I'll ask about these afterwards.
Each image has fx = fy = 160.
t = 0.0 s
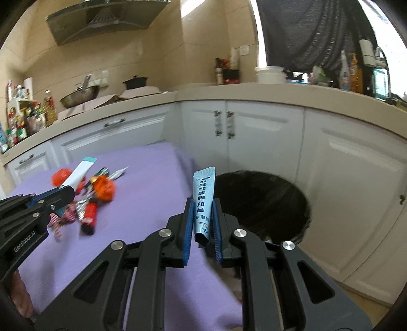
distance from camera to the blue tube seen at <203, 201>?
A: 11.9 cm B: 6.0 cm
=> A
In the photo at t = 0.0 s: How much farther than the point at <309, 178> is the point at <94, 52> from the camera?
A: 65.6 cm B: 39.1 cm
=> B
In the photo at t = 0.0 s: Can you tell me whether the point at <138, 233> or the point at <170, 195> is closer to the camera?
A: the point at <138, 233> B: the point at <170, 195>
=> A
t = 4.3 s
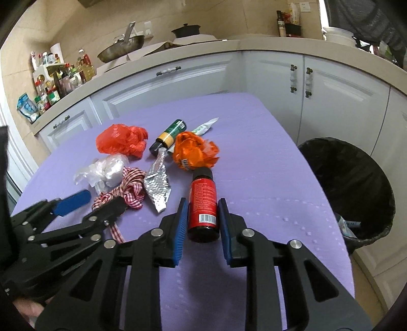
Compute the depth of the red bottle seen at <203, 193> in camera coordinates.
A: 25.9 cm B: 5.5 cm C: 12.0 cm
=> C
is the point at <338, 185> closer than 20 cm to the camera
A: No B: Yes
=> A
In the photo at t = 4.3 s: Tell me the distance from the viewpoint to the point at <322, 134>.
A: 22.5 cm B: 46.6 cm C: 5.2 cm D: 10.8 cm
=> B
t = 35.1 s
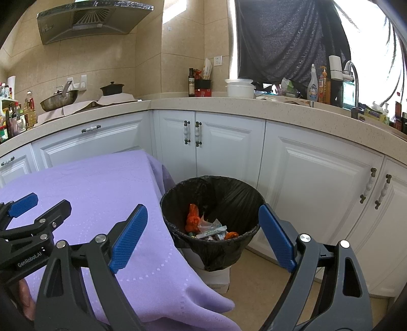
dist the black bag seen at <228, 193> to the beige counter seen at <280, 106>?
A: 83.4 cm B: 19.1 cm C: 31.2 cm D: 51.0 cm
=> C
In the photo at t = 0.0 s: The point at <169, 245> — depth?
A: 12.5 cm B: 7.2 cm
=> B
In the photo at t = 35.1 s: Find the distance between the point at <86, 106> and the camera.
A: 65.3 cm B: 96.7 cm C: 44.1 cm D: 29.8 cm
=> A
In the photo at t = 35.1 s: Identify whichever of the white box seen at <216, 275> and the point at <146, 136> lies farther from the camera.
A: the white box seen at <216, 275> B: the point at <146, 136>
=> B
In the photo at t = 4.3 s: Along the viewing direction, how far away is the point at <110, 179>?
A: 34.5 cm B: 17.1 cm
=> B
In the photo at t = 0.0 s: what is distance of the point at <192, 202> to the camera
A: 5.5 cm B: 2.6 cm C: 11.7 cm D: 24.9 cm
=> C
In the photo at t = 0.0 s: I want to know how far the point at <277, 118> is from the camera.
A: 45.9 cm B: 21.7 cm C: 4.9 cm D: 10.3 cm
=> A
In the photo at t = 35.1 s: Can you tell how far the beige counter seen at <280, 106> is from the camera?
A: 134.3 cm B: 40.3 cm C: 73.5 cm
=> B
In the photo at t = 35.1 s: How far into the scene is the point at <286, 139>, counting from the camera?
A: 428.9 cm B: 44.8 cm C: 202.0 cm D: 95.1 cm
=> B
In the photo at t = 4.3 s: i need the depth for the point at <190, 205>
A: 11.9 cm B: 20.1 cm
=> A
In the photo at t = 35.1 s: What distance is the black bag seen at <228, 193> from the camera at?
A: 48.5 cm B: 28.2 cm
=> A
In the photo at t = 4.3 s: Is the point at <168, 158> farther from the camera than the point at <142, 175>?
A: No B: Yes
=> B
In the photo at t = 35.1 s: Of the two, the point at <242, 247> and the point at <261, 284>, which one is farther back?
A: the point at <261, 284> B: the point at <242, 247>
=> A
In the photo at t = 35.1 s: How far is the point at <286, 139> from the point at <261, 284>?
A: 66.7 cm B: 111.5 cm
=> A
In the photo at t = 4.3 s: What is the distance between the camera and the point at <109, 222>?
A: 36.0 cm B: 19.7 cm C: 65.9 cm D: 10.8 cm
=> D
